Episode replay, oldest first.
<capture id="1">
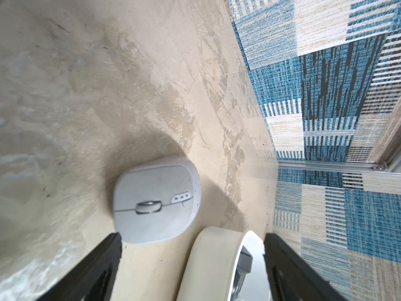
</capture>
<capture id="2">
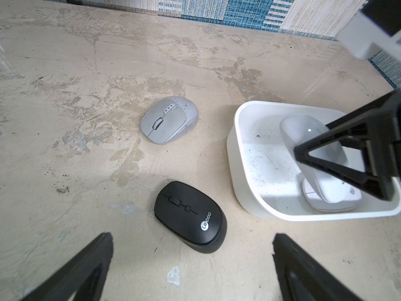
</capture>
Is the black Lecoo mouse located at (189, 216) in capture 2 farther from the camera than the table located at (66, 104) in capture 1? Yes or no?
yes
